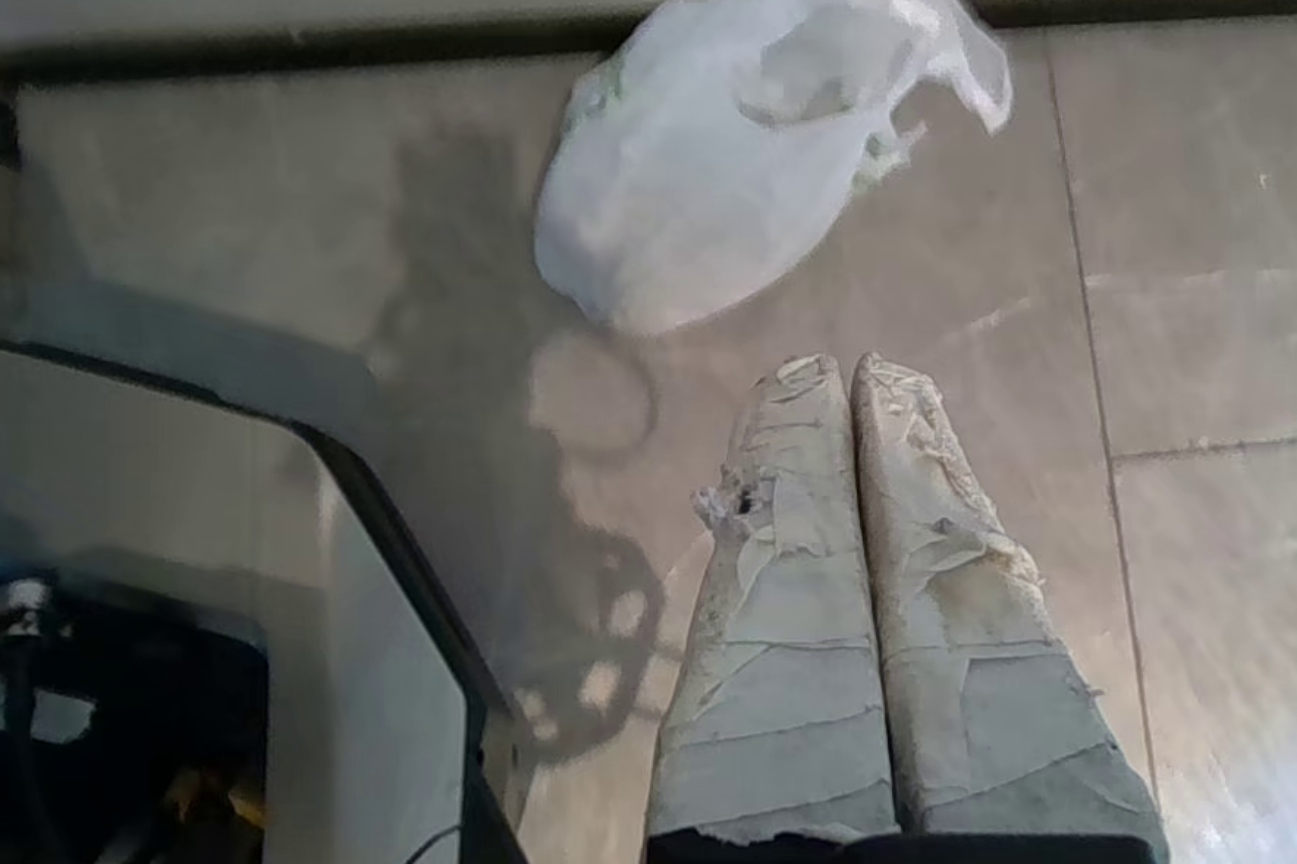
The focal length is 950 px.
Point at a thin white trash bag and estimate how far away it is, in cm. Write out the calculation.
Position in the image: (731, 131)
Edge pixels: (664, 3), (822, 236)
Span in pixels = sqrt((822 - 664)**2 + (236 - 3)**2) = 282 px
Actual span ~ 15.2 cm
Depth = focal length * actual span / span in pixels = 950 * 15.2 / 282 = 51.2 cm
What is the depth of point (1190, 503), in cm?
75.0
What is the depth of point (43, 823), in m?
0.435
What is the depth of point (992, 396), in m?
0.750
